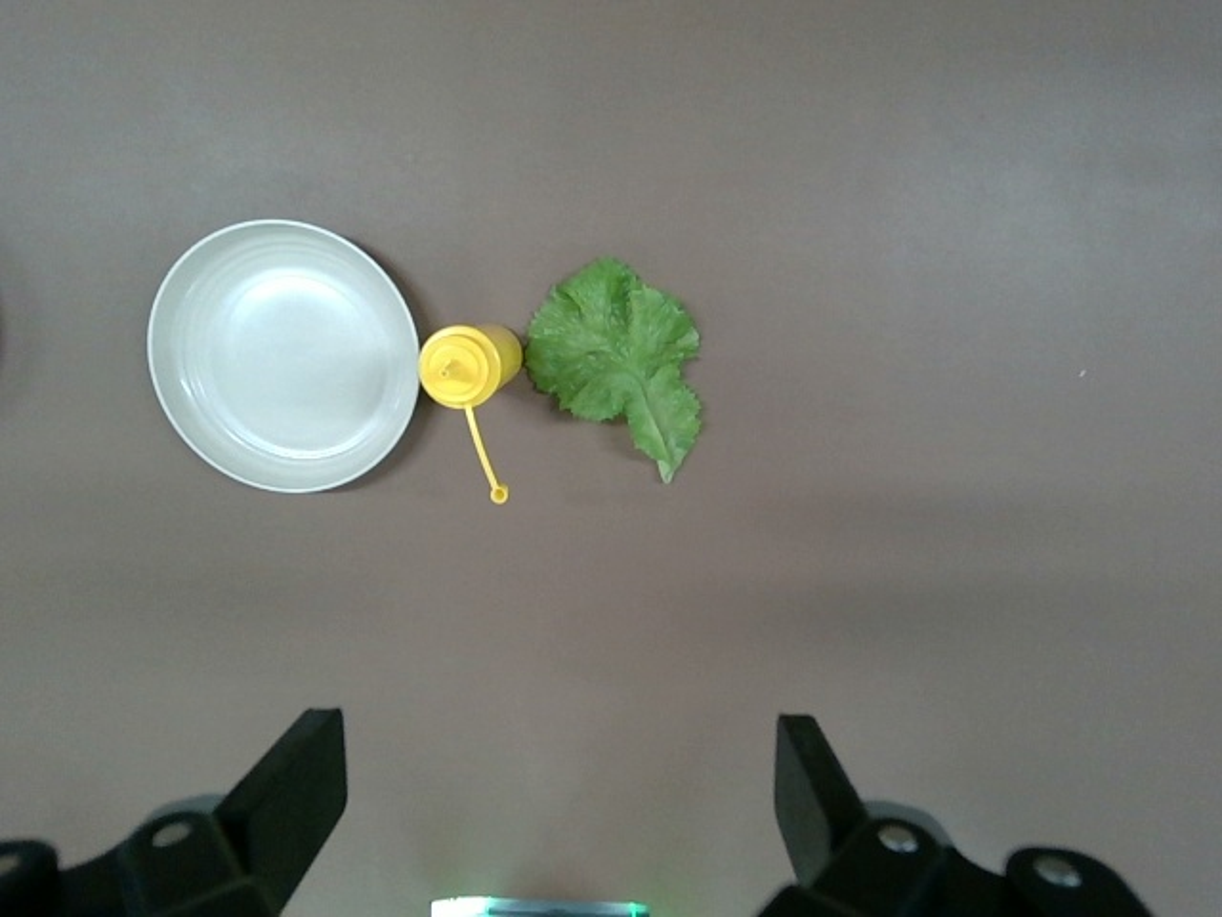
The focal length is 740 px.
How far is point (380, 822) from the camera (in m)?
0.65
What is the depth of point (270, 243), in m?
0.53
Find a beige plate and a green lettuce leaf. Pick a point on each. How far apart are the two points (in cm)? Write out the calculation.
Beige plate: at (283, 354), depth ~ 55.7 cm
Green lettuce leaf: at (615, 360), depth ~ 55.3 cm
Gap in the image plane ~ 25.1 cm
Depth gap = 55.7 - 55.3 = 0.4 cm
Total distance = sqrt(gap in the image plane**2 + depth gap**2) = sqrt(25.1**2 + 0.4**2) = 25.1 cm
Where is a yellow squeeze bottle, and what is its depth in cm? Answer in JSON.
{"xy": [468, 363], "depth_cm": 41.4}
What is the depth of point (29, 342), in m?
0.56
